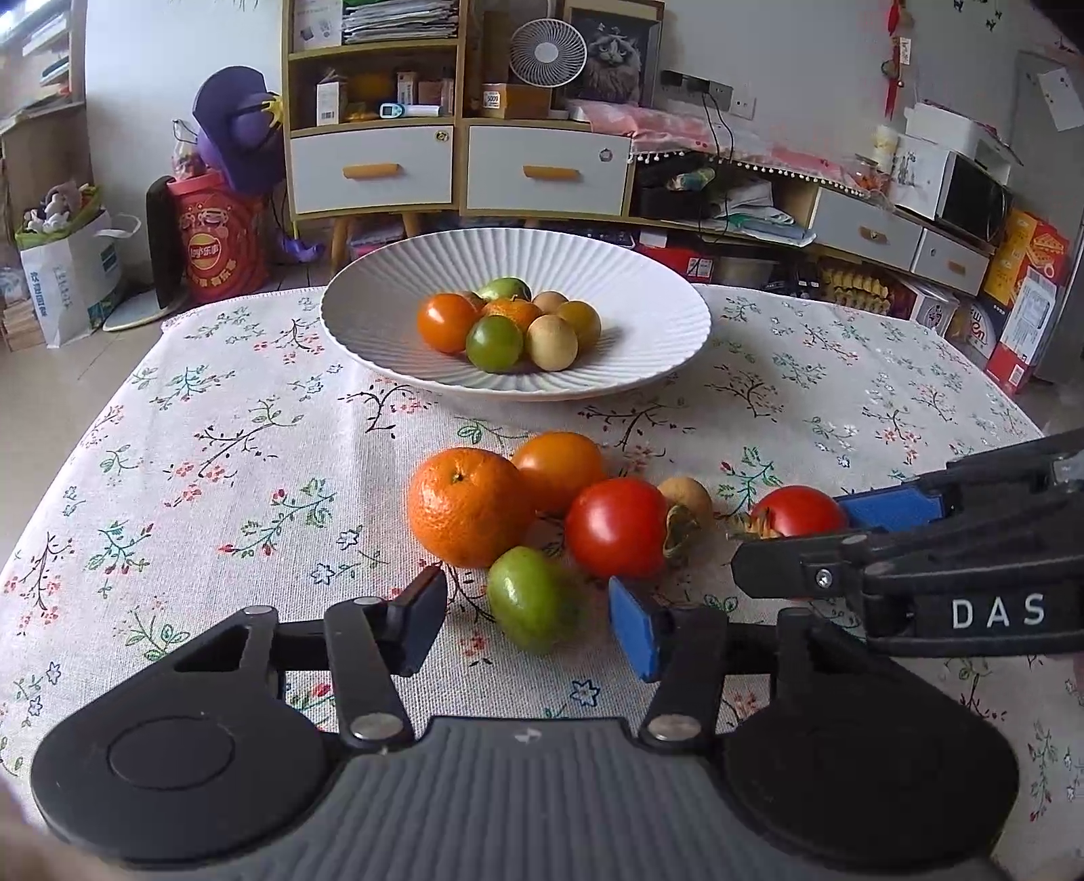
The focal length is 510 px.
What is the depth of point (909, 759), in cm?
4.0
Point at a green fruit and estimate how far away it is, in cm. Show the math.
Position in the image: (532, 594)
Edges: (497, 622), (567, 574)
Apparent size = sqrt((567 - 497)^2 + (622 - 574)^2) = 85 px
Real size ≈ 2.5 cm
Depth = focal length * real size / apparent size = 510 * 2.5 / 85 = 15.0 cm
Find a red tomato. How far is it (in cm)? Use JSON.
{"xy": [788, 509], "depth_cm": 14.5}
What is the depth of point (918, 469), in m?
0.235
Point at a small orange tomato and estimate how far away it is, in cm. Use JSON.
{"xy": [446, 316], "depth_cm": 23.9}
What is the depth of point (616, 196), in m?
1.020
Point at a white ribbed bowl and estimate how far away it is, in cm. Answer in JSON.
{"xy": [656, 322], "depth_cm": 26.2}
